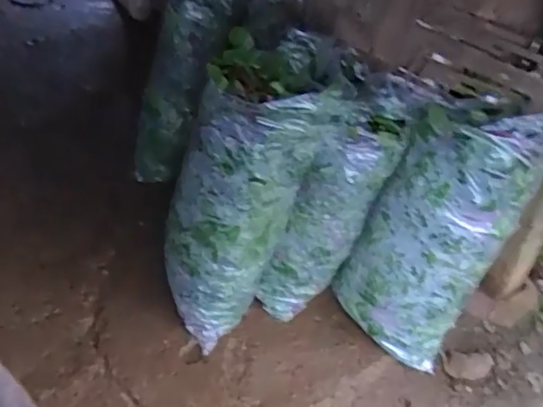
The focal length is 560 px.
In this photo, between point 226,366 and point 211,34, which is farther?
point 211,34

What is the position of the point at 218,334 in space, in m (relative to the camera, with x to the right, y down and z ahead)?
(-0.134, 0.329, 1.408)

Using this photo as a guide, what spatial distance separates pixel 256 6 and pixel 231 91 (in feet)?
1.562

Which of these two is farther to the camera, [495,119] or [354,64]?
[354,64]

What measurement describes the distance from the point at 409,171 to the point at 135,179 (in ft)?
3.155

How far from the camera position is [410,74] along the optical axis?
127.0cm

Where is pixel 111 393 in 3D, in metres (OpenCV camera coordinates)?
(-0.373, 0.443, 1.312)

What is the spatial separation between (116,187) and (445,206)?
1.126 meters

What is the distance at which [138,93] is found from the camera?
207.6 cm

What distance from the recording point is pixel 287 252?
4.561ft

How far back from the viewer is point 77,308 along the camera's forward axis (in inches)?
57.76

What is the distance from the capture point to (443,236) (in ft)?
3.978

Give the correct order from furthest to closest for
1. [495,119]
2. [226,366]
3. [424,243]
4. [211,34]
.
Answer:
[211,34], [226,366], [424,243], [495,119]

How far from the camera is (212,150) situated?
1.175 metres

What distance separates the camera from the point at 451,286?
1273 millimetres

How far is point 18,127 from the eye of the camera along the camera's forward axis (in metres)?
2.183

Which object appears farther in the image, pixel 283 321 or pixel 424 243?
pixel 283 321

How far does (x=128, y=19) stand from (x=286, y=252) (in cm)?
187.4

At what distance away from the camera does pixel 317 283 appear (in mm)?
1427

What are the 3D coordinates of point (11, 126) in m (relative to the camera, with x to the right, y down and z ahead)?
(-1.012, -0.302, 2.196)

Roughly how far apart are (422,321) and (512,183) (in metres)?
0.395

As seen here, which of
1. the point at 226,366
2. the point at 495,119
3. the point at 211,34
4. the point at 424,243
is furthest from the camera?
the point at 211,34

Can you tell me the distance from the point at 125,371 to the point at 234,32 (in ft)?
2.804
